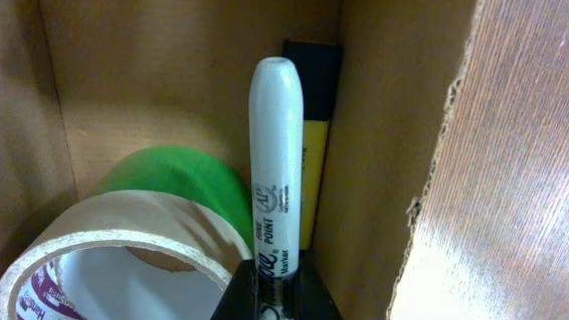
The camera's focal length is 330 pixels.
Find which of the surface at (125,228) and the surface at (98,71) lies farther from the camera.

the surface at (98,71)

Identify whichever of the surface at (431,162) and the surface at (343,38) lies farther from the camera.

the surface at (343,38)

What distance separates the surface at (240,74) from the camera, in centimeters? Round it.

16 centimetres

distance from camera to the surface at (161,300), in centimeters? Round it.

18 centimetres

